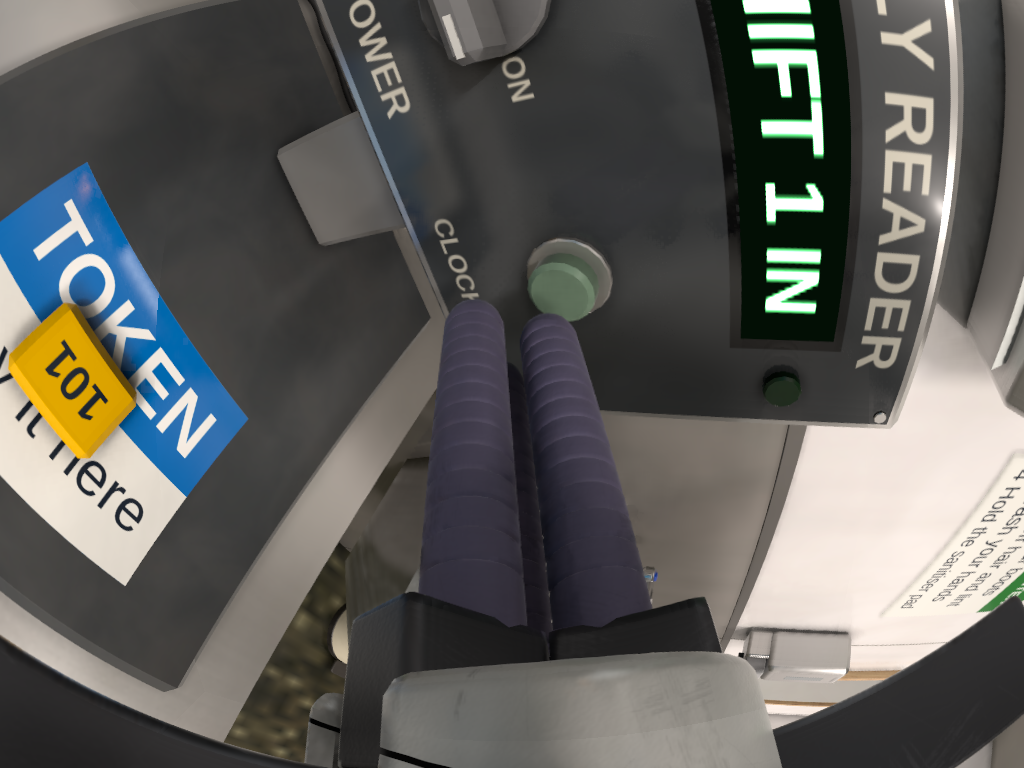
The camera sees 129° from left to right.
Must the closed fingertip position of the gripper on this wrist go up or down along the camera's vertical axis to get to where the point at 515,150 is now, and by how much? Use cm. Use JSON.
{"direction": "up", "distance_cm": 6.1}

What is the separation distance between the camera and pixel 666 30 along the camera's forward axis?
0.091 metres

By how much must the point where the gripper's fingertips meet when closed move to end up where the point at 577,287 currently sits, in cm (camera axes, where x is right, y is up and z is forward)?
(2.4, 1.7, 0.6)

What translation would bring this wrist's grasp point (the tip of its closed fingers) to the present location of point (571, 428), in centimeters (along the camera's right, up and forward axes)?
(1.4, -2.3, -4.8)

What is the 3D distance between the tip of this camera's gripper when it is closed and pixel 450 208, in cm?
5.7

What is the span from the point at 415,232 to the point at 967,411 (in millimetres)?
513

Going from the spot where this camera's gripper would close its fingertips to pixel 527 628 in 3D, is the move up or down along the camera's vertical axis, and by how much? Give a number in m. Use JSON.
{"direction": "down", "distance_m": 0.050}

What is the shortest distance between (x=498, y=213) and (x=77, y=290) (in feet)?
0.544

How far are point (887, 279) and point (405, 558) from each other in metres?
0.548

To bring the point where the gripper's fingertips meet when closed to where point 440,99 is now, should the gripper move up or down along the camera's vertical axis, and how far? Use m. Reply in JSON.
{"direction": "up", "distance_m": 0.079}

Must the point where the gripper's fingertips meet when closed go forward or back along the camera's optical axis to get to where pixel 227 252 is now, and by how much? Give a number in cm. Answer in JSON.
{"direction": "forward", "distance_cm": 3.6}

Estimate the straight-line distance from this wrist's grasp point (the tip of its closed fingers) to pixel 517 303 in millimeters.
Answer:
43

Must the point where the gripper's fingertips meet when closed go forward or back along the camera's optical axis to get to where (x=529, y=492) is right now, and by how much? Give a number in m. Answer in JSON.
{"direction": "back", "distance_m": 0.038}

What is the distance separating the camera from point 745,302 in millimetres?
140

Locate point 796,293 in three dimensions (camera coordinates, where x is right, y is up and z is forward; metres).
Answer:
(0.095, 0.030, 0.129)

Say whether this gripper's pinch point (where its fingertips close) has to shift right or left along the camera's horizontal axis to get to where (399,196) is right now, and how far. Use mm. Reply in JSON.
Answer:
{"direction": "left", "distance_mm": 42}

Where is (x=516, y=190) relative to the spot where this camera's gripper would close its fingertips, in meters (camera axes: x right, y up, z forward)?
(0.003, 0.051, 0.004)

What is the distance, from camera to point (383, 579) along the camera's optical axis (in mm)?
516

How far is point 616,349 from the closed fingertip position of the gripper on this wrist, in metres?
0.057

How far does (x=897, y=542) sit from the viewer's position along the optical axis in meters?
0.446
